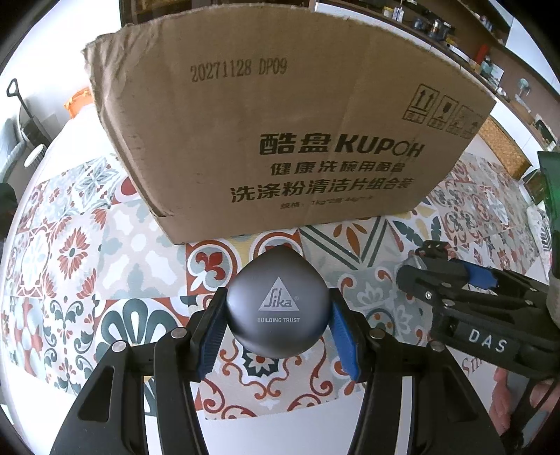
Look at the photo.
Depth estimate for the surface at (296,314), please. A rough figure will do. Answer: It's 4 in away.
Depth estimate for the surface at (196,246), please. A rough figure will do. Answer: It's 6 in away.
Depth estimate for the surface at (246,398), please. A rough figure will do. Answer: It's 4 in away.
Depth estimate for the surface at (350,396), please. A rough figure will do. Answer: It's 5 in away.
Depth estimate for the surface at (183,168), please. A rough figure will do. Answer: It's 4 in away.
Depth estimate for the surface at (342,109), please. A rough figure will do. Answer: It's 3 in away.
